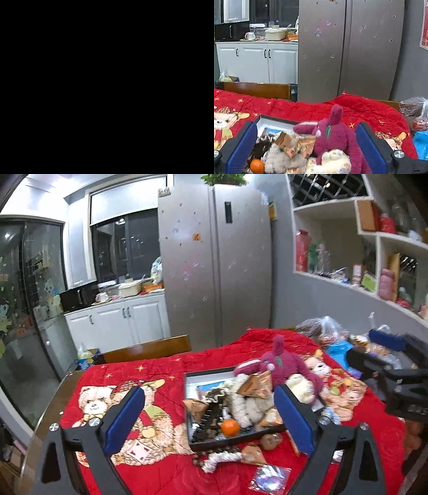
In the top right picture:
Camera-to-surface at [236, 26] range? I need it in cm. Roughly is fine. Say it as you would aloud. One hundred sixty-six centimetres
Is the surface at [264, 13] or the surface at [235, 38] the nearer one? The surface at [235, 38]
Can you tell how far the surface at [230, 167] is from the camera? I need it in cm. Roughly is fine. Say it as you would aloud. Six centimetres
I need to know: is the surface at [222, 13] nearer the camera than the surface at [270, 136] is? No
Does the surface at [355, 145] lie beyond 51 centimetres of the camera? No
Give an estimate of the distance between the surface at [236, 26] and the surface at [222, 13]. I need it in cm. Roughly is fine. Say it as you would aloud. Sixty-two centimetres
